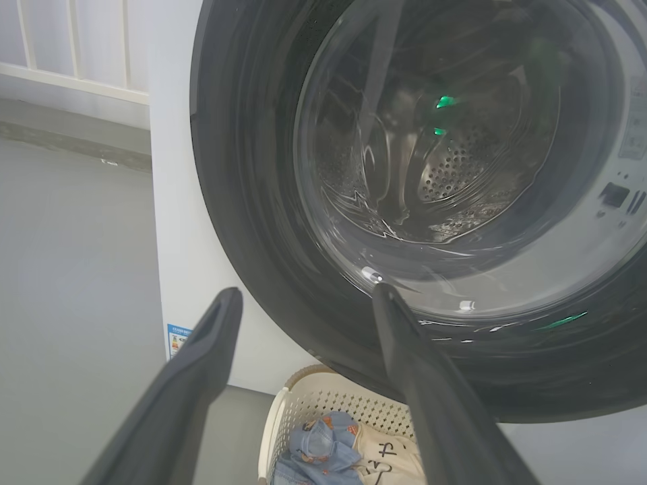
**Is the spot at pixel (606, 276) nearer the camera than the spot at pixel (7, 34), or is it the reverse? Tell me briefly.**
The spot at pixel (606, 276) is closer to the camera.

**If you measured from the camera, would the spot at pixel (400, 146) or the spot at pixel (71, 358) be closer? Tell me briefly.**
The spot at pixel (400, 146) sits closer.

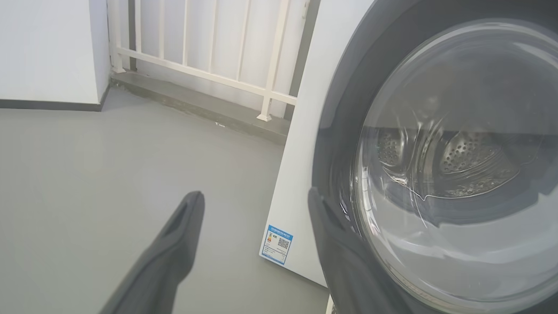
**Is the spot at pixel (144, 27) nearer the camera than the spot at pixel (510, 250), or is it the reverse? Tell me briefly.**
The spot at pixel (510, 250) is closer to the camera.

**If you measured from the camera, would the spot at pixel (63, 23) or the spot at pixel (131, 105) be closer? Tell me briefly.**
The spot at pixel (63, 23) sits closer.

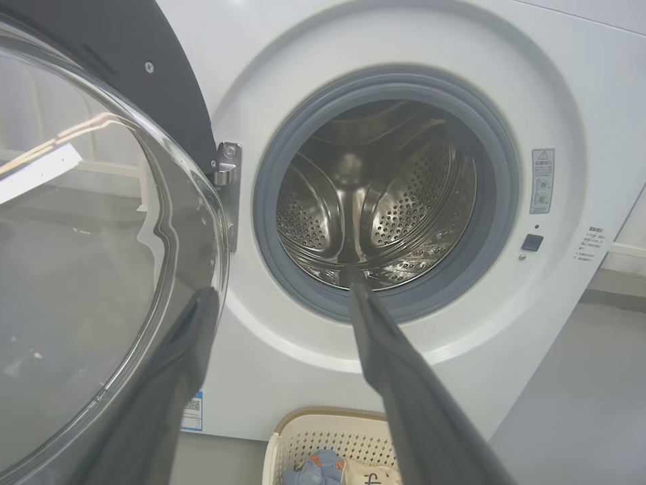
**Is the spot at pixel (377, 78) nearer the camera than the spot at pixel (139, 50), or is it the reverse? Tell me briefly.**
The spot at pixel (139, 50) is closer to the camera.

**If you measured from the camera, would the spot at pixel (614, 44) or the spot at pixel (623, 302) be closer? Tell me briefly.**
The spot at pixel (614, 44) sits closer.

